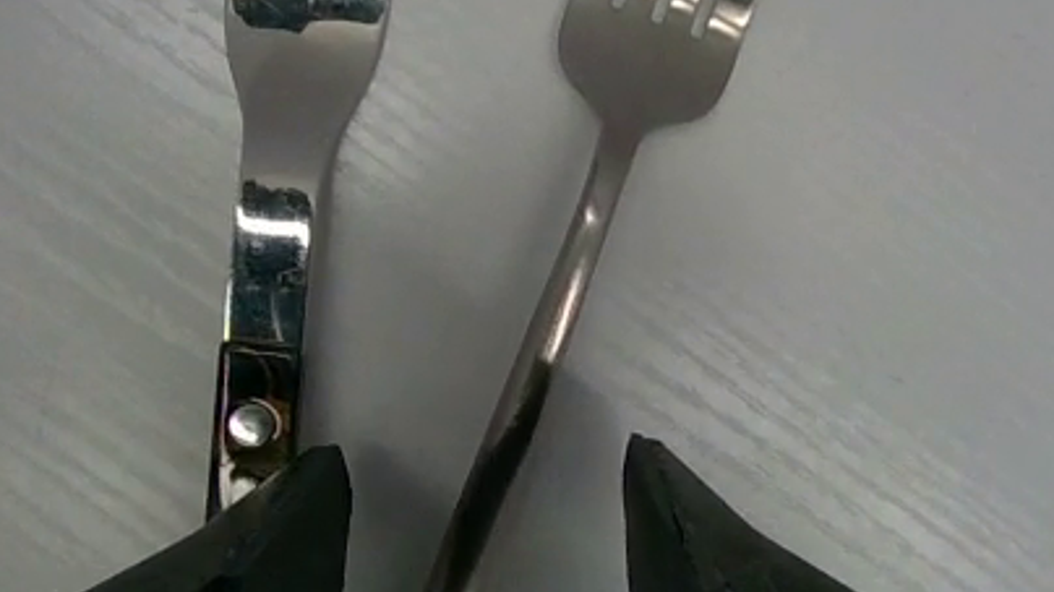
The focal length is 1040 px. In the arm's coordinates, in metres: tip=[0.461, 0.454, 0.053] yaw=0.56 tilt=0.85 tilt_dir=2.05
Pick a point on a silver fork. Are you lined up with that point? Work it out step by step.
Silver fork: at (601, 204)
Going straight down, the gripper lands at: (482, 449)
Offset right in the image: about 0.019 m
Offset up in the image: about 0.038 m
Image right, in the arm's axes = (cos(yaw), sin(yaw)) = (cos(0.56), sin(0.56)) = (0.847, 0.531)
Image up, in the arm's axes = (-sin(yaw), cos(yaw)) = (-0.531, 0.847)
Move = offset right * image right + offset up * image up = 0.019 * (0.847, 0.531) + 0.038 * (-0.531, 0.847) = (-0.004, 0.042) m
Target = tip + move = (0.461, 0.454) + (-0.004, 0.042) = (0.457, 0.496) m
Length of the move = sqrt((-0.004)^2 + 0.042^2) = 0.042 m
Lined up (within 0.02 m)? 0.042 >= 0.02, so no
